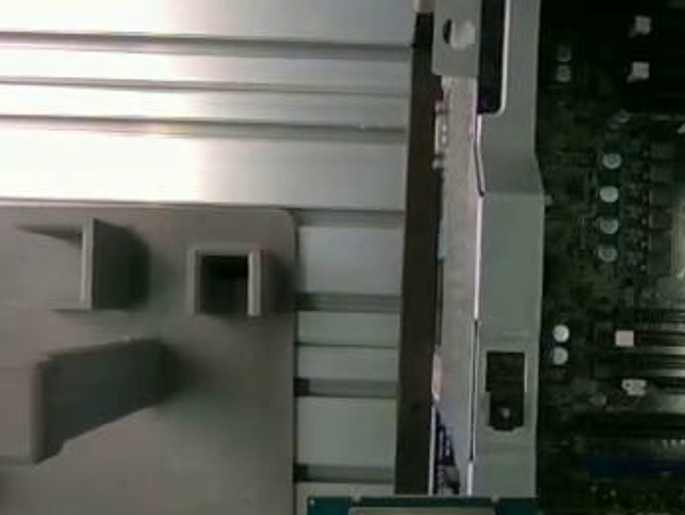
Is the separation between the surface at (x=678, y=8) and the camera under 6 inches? no
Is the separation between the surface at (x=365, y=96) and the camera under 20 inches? yes
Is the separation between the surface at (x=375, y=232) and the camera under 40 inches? yes
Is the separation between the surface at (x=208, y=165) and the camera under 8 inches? no
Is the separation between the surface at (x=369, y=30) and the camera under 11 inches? no
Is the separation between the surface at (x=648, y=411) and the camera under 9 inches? no
